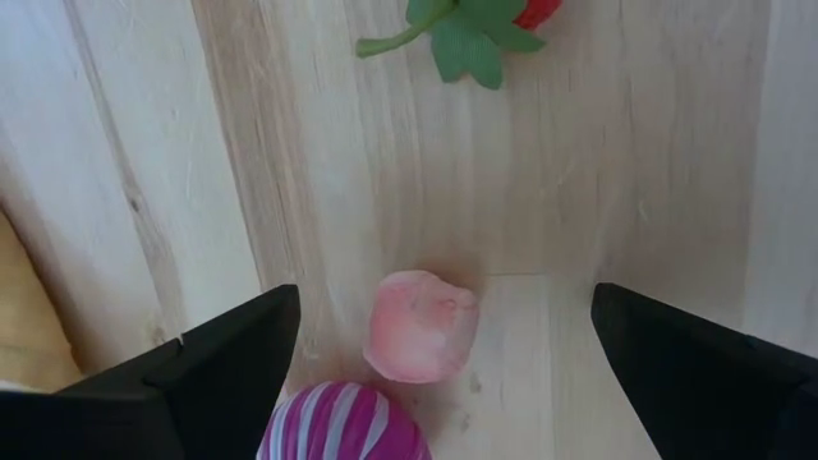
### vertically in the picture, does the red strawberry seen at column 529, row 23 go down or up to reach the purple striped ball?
down

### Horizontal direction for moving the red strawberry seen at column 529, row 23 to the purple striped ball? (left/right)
left

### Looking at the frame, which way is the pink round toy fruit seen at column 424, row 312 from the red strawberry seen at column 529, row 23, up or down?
down

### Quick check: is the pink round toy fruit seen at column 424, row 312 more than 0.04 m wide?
no

